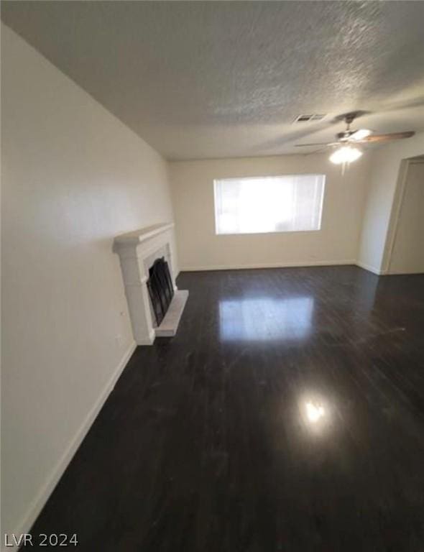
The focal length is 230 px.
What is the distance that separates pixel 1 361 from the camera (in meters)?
1.02

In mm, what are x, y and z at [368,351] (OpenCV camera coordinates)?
(1625, 788, 2355)

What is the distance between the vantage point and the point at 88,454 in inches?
58.5

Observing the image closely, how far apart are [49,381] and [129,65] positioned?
2037mm

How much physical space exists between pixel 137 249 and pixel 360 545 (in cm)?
246

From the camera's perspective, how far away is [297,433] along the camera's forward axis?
5.11 ft

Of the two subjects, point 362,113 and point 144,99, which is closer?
point 144,99

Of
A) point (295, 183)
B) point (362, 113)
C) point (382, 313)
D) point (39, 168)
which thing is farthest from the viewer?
point (295, 183)

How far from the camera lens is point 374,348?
2398 mm

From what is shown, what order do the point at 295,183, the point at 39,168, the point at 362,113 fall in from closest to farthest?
the point at 39,168 < the point at 362,113 < the point at 295,183

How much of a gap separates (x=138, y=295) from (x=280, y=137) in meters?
3.03

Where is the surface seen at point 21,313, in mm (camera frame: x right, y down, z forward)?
(-958, 189, 1138)

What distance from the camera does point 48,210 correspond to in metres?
1.36

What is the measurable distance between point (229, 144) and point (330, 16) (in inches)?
103

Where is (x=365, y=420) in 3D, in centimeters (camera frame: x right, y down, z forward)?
(110, 104, 162)

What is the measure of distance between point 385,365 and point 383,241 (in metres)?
3.20

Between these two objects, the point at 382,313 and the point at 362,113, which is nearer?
the point at 362,113

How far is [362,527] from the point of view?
1.09 metres

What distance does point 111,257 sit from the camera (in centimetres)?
214

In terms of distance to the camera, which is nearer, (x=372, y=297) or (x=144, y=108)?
(x=144, y=108)

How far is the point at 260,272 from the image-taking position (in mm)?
5051

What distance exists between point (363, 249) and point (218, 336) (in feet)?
13.7

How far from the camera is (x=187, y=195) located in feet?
16.3
